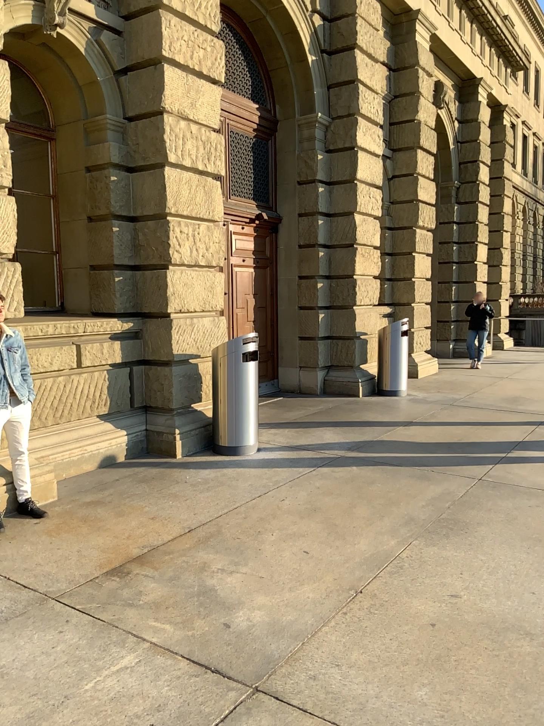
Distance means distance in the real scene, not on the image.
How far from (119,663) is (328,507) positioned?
2227 mm

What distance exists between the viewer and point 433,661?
2760 millimetres

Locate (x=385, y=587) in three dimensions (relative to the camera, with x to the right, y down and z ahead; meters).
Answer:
(0.65, 1.32, 3.41)

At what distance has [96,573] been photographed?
3.59 metres

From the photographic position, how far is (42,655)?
111 inches

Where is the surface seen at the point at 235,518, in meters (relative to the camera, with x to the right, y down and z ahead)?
(-0.27, 1.22, 4.48)

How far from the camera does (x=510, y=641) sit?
2.91 metres

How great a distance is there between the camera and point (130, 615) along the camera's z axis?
313 cm

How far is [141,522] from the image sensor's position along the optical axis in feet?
14.6

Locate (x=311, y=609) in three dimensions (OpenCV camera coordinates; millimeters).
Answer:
(216, 1346, 3182)

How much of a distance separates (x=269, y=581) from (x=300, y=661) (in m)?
0.76

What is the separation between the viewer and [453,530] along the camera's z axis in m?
4.12

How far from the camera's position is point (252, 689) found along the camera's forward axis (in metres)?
2.56

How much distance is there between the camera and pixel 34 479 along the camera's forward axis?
478cm

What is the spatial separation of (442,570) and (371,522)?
0.80m
